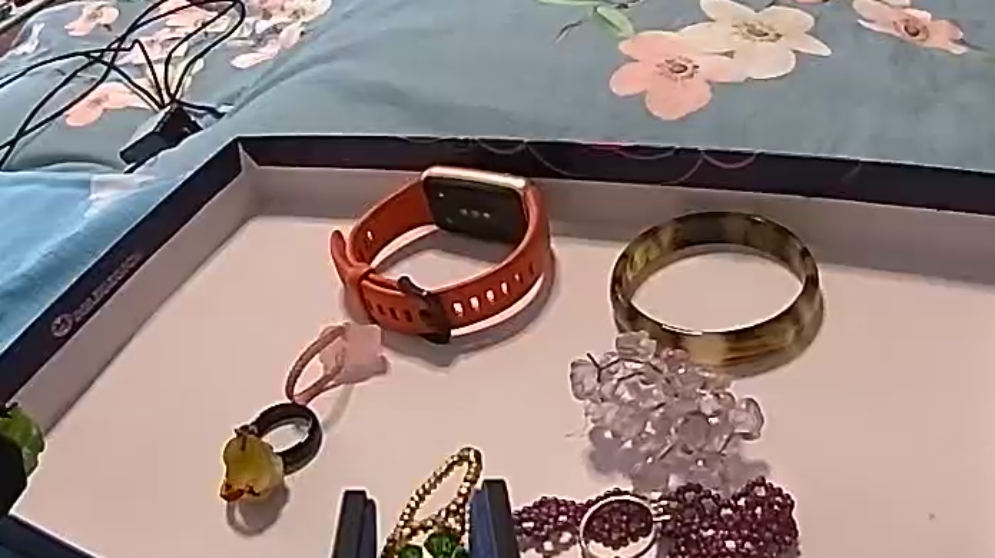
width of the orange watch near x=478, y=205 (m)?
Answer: Maybe 0.07 metres.
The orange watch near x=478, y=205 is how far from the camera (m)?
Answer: 0.29 metres from the camera.
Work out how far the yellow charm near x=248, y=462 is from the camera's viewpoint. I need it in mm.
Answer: Looks like 229 millimetres.
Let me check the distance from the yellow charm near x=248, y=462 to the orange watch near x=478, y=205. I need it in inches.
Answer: Roughly 5 inches.
